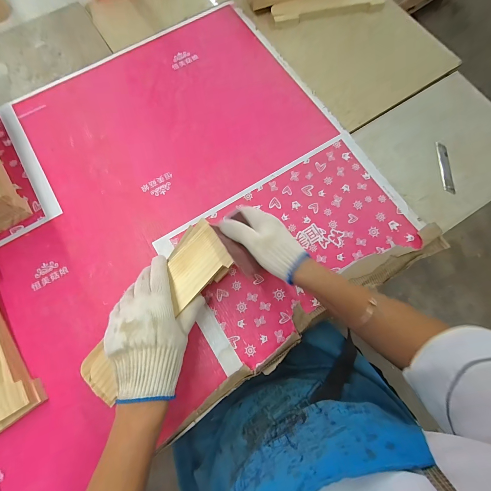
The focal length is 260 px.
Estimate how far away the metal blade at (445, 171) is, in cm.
47.6
